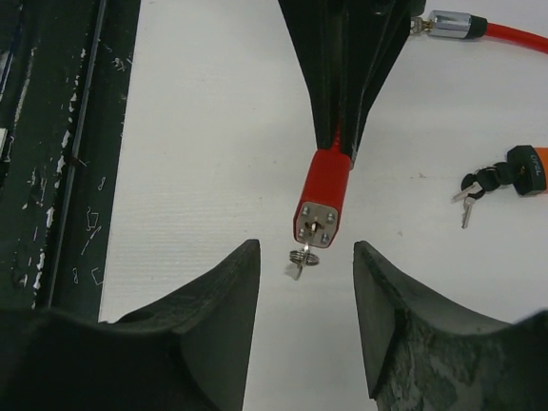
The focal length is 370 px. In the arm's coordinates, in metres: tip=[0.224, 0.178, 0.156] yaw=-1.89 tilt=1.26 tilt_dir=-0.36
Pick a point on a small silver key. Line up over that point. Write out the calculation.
Small silver key: at (468, 204)
Where the gripper would land: (303, 256)
Gap right in the image ≈ 0.164 m
Gap up in the image ≈ 0.088 m
Image right, in the arm's axes = (cos(yaw), sin(yaw)) = (cos(-1.89), sin(-1.89)) = (-0.314, -0.949)
Image up, in the arm's axes = (-sin(yaw), cos(yaw)) = (0.949, -0.314)
Move = gap right * image right + gap up * image up = 0.164 * (-0.314, -0.949) + 0.088 * (0.949, -0.314) = (0.032, -0.183) m
Goal = tip + move = (0.224, 0.178) + (0.032, -0.183) = (0.256, -0.005) m
Distance to move = sqrt(0.032^2 + (-0.183)^2) = 0.186 m
Lined up before the move (within 0.02 m)? 0.186 >= 0.02, so no
